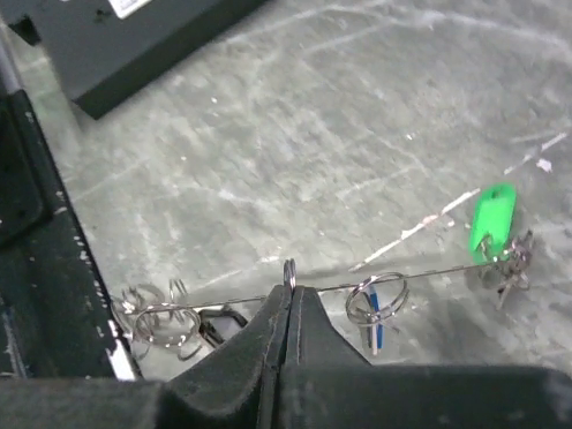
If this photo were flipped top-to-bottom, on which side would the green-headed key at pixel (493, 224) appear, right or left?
Right
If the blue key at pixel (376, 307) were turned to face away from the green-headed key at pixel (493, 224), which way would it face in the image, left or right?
Left
